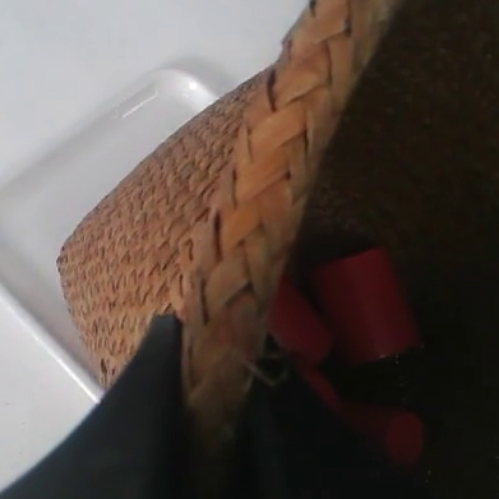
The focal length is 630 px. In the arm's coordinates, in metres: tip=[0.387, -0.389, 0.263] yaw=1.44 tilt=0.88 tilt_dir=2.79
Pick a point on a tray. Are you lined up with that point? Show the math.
Tray: pixel (33, 221)
Where the gripper would land, going straight down: (75, 471)
Error right in the image ≈ -0.037 m
Error up in the image ≈ 0.129 m
Image right, in the arm's axes = (cos(yaw), sin(yaw)) = (cos(1.44), sin(1.44)) = (0.130, 0.991)
Image up, in the arm's axes = (-sin(yaw), cos(yaw)) = (-0.991, 0.130)
Move = error right × image right + error up × image up = -0.037 × (0.130, 0.991) + 0.129 × (-0.991, 0.130) = (-0.133, -0.020) m
Goal = tip + move = (0.387, -0.389) + (-0.133, -0.020) = (0.254, -0.409) m
Distance to move = √((-0.133)² + (-0.020)²) = 0.134 m
Lined up (within 0.02 m)? 0.134 ≥ 0.02, so no
